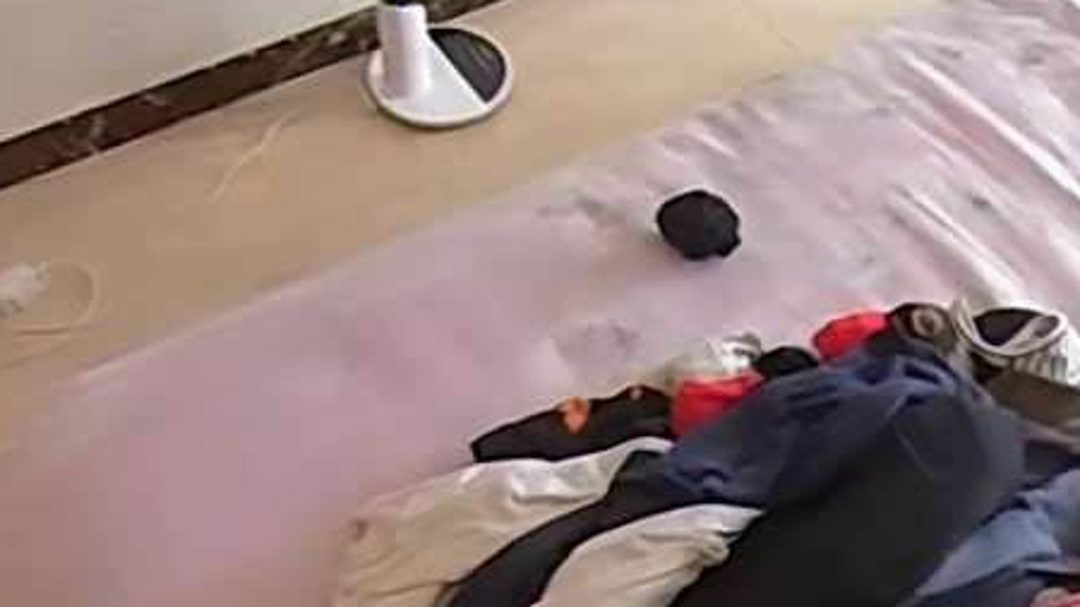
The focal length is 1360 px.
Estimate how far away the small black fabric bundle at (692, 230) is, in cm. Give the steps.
Edges: (654, 224), (741, 224)
Actual size ≈ 7.8 cm
Apparent size = 741 - 654 = 87 px
Depth = focal length · actual size / apparent size = 1360 · 7.8 / 87 = 121.9 cm
